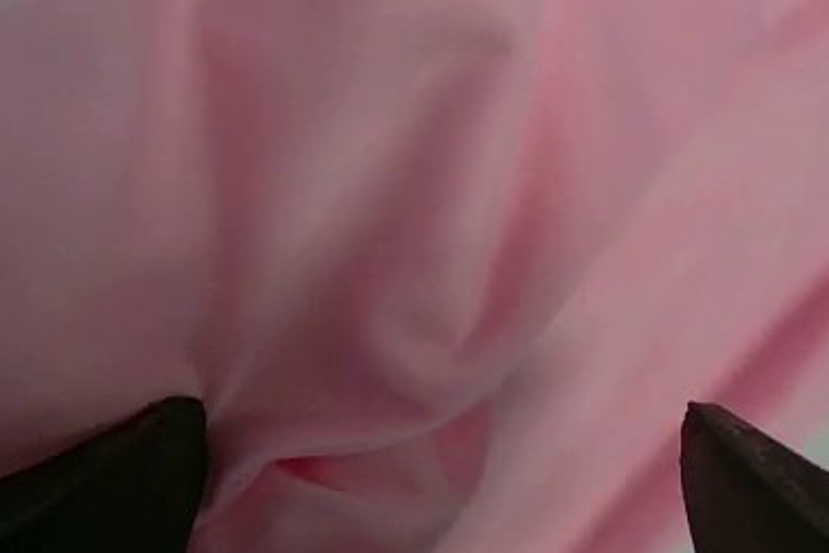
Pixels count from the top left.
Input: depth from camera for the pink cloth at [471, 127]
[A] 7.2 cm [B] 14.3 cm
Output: [B] 14.3 cm
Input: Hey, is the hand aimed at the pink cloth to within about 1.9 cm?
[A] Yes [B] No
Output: [B] No
